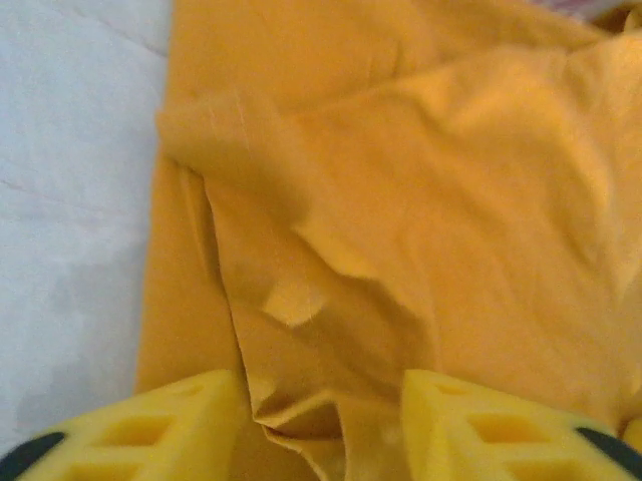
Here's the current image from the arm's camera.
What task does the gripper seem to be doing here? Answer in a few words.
handling or folding fabric
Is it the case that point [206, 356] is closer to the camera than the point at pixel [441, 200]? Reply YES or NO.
YES
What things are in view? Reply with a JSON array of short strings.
["orange-yellow cloth", "white surface", "yellow gripper fingers"]
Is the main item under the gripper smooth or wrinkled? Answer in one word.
wrinkled
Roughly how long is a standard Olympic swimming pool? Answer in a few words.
50 metres
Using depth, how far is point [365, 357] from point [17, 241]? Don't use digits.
four inches
